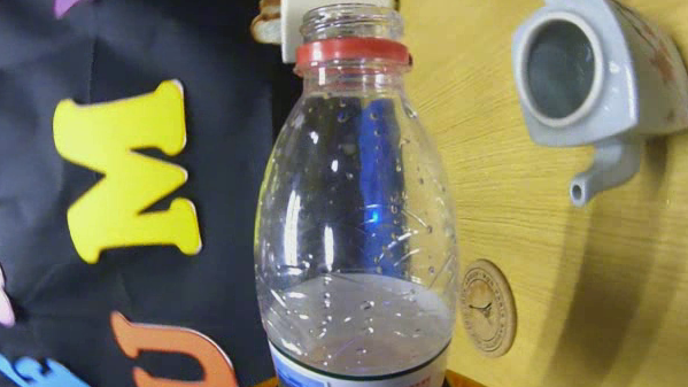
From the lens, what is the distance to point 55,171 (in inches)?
21.01

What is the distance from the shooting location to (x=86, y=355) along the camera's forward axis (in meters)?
0.604

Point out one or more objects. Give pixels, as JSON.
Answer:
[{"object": "red neck ring", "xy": [354, 52]}, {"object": "lidless white ceramic teapot", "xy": [600, 80]}, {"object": "printed emblem", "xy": [488, 307]}]

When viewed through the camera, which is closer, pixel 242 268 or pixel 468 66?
pixel 468 66

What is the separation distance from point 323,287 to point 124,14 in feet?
2.401

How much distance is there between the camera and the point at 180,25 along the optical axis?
543 millimetres

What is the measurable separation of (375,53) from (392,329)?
83mm

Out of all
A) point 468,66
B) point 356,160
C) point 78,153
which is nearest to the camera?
point 356,160

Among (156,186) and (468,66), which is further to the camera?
(156,186)

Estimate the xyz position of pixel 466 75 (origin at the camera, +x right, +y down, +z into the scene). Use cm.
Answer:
(9.9, -11.3, 27.7)

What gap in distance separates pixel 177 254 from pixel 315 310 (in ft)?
1.928

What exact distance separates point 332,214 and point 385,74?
1.79 inches

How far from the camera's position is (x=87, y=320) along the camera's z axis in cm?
59.6

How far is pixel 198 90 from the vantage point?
55.3 centimetres

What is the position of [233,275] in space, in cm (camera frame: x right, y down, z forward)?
(-19.2, 15.6, 59.7)

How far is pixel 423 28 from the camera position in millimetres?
349

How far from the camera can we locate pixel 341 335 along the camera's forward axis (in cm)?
8.8

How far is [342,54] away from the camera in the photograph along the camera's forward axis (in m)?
0.091
